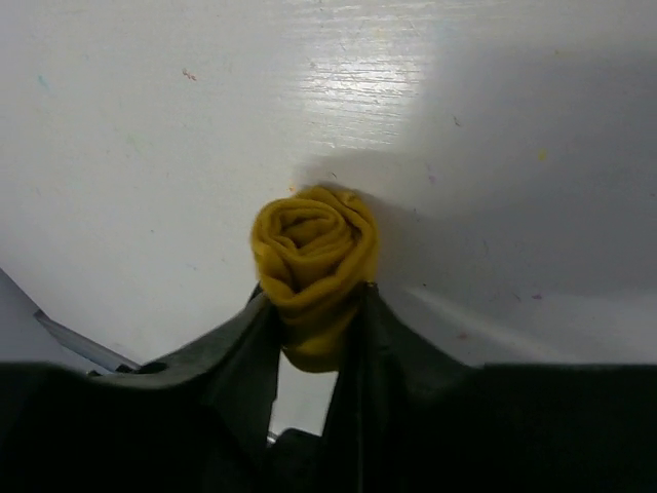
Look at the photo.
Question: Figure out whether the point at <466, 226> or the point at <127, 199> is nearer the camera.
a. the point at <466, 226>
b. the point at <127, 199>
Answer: a

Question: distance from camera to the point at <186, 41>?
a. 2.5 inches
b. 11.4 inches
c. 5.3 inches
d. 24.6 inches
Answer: c

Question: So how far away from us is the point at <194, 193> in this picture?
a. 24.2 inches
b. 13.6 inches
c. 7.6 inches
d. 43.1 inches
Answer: c

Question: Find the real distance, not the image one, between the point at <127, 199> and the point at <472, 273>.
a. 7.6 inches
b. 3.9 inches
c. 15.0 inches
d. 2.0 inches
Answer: a

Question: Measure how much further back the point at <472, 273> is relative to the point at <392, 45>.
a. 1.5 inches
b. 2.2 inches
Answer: a

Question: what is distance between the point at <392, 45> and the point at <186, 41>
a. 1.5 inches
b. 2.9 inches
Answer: b

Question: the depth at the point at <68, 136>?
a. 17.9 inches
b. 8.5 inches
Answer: b

